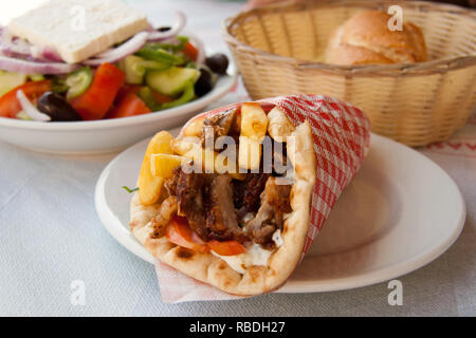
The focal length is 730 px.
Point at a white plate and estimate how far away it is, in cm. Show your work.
Position in the image: (352, 231)
Edges: (98, 209), (463, 222)
Size in pixels = √((463 - 98)² + (222 - 209)²) = 365 px
Physical size ≈ 25.0 cm
Distance from the camera = focal length · physical size / size in pixels = 730 · 25.0 / 365 = 50.0 cm
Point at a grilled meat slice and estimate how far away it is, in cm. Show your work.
Position in the image: (193, 201)
Edges: (187, 173), (201, 238)
Size in pixels = √((201 - 187)² + (238 - 173)²) = 66 px
Physical size ≈ 4.1 cm
Distance from the camera = focal length · physical size / size in pixels = 730 · 4.1 / 66 = 45.3 cm
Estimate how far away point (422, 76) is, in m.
0.58
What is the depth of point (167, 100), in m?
0.67
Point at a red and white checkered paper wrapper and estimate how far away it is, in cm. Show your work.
Position in the image: (329, 186)
Edges: (177, 302), (357, 108)
Size in pixels = √((357 - 177)² + (302 - 108)²) = 265 px
Physical size ≈ 17.5 cm
Distance from the camera = focal length · physical size / size in pixels = 730 · 17.5 / 265 = 48.2 cm
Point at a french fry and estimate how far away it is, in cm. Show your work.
Position in the image: (252, 135)
Edges: (249, 168), (254, 102)
Size in pixels = √((254 - 249)² + (168 - 102)²) = 66 px
Physical size ≈ 4.0 cm
Distance from the camera = focal length · physical size / size in pixels = 730 · 4.0 / 66 = 44.2 cm
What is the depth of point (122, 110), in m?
0.64
